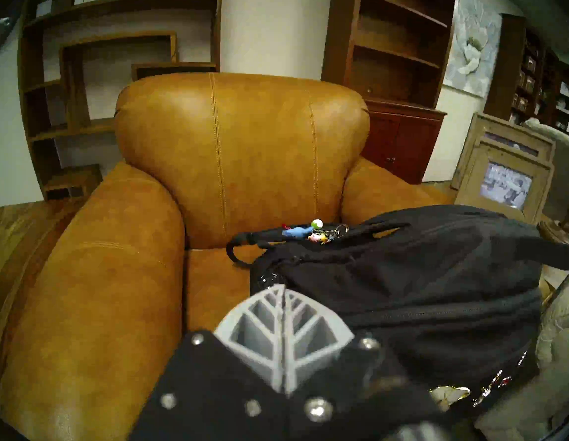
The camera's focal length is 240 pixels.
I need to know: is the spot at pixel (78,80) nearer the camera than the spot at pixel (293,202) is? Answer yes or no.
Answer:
No.
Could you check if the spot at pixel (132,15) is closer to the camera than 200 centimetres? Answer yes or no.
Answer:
Yes.
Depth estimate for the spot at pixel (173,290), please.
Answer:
Estimated at 42.1 centimetres.
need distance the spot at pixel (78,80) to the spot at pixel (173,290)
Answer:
Approximately 151.6 centimetres.
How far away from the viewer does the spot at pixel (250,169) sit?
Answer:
Looks like 66.5 centimetres.
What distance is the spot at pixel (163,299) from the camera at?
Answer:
Its depth is about 37.7 centimetres.
